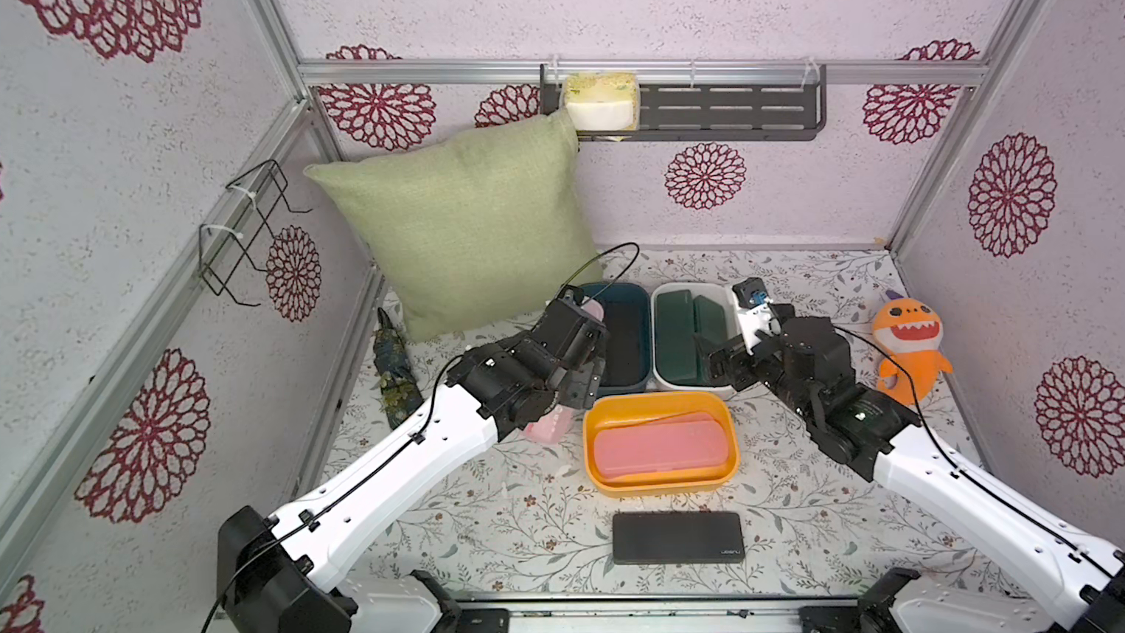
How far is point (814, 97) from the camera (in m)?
0.952
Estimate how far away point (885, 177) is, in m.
1.154
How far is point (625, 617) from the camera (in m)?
0.786
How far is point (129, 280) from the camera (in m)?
0.638
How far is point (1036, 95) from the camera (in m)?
0.876
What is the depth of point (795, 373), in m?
0.597
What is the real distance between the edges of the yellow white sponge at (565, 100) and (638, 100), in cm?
12.3
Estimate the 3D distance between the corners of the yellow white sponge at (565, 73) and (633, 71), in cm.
11.5
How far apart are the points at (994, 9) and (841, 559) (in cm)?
91.0
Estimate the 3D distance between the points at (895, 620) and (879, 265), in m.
0.775
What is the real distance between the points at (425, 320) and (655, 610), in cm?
64.0
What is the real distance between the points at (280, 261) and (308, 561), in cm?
68.9
